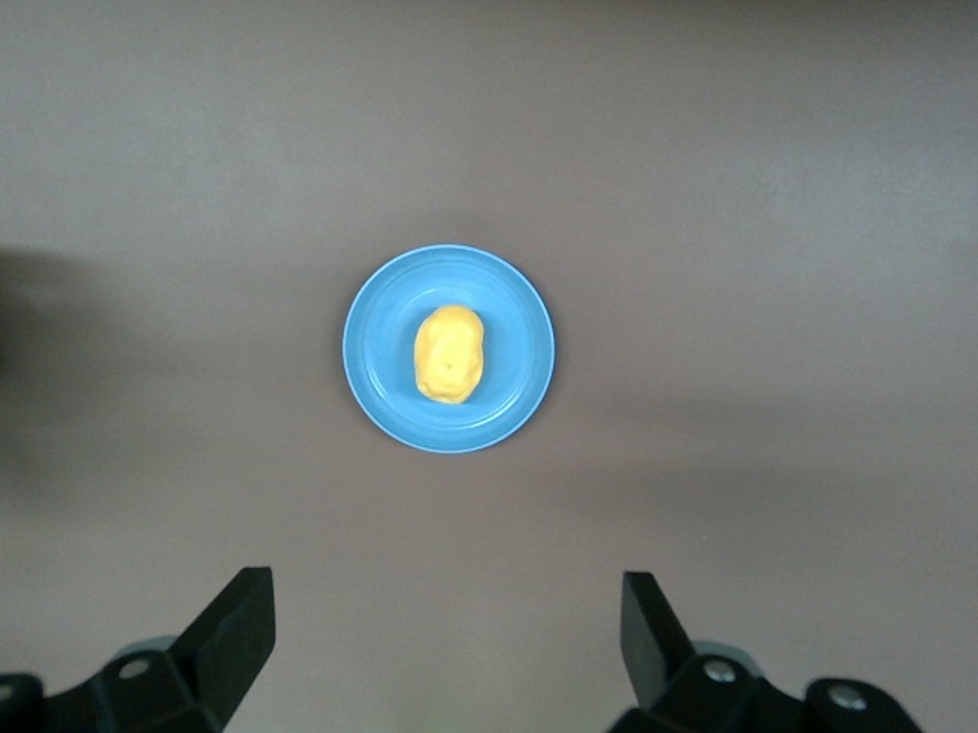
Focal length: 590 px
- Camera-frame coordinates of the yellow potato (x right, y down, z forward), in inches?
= (-1.5, -1.2, 20.6)
